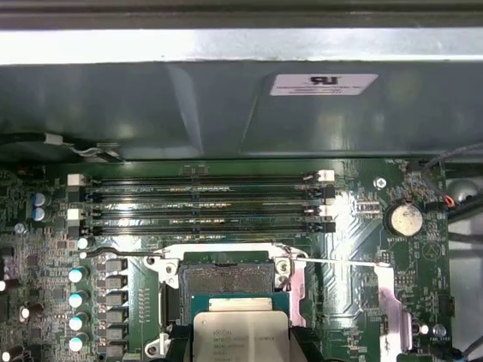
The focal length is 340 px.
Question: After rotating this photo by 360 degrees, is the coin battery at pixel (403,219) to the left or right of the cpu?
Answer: Right

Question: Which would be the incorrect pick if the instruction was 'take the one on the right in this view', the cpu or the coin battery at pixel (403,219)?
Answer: The cpu

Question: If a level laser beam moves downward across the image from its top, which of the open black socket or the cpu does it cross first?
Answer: The open black socket

